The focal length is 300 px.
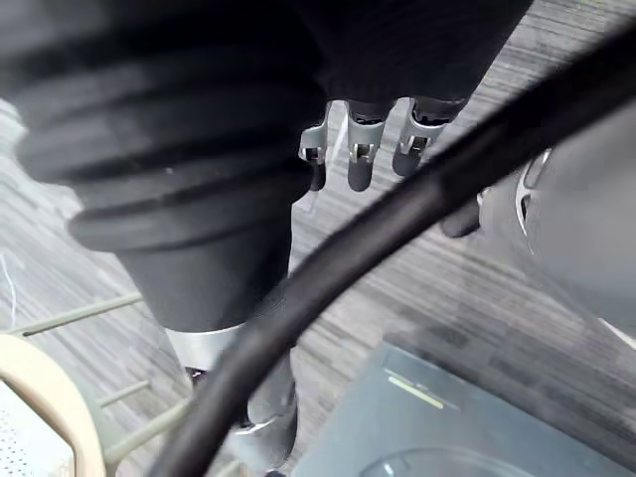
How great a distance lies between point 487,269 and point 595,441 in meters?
0.34

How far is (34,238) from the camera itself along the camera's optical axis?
113.6 centimetres

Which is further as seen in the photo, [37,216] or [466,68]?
[37,216]

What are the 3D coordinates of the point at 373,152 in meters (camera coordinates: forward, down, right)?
(0.168, -0.053, 0.034)

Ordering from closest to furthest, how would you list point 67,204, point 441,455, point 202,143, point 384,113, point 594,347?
point 202,143 < point 384,113 < point 441,455 < point 594,347 < point 67,204

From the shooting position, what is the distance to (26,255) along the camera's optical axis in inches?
46.18

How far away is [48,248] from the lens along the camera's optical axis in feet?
3.63

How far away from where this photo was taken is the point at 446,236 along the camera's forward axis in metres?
0.57

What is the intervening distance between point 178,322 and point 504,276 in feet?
1.98

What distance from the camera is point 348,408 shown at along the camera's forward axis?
399 mm

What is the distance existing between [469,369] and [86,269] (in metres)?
1.16

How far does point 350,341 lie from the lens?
665 millimetres

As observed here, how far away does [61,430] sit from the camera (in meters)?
0.45

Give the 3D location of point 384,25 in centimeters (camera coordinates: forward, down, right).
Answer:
(6.2, -4.5, 1.5)

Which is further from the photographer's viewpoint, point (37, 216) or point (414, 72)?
point (37, 216)

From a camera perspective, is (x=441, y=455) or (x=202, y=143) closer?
(x=202, y=143)

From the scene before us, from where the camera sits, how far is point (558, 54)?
47.2 cm

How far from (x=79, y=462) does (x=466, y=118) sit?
0.82 metres

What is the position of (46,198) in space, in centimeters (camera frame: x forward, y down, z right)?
(107.4, -17.5, -94.8)

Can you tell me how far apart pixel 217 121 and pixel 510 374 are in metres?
0.67

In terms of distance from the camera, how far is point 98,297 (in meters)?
1.02

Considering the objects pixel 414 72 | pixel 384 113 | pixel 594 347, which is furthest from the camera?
pixel 594 347
